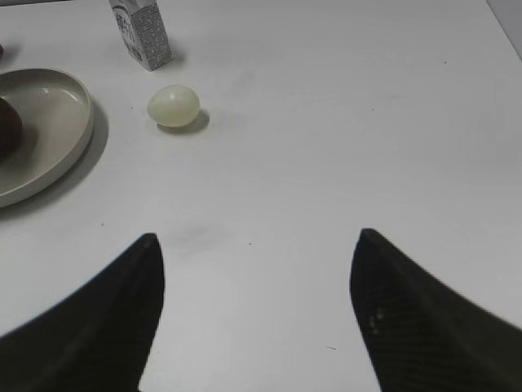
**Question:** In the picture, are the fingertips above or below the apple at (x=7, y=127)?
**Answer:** Below.

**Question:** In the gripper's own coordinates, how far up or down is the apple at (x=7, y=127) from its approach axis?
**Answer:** Down 49 mm.

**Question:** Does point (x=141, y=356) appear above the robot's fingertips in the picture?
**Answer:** No.

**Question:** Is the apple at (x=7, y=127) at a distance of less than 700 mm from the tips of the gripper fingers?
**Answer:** Yes.

